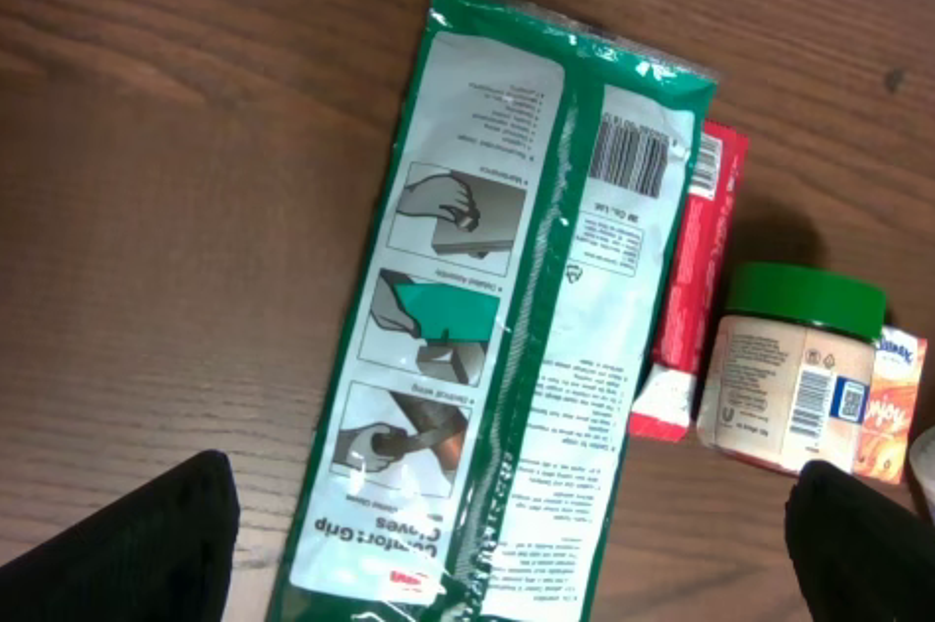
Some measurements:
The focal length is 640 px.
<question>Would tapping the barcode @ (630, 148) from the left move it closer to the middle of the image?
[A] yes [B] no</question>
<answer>[B]</answer>
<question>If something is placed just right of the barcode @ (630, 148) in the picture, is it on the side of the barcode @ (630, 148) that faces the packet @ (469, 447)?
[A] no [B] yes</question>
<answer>[A]</answer>
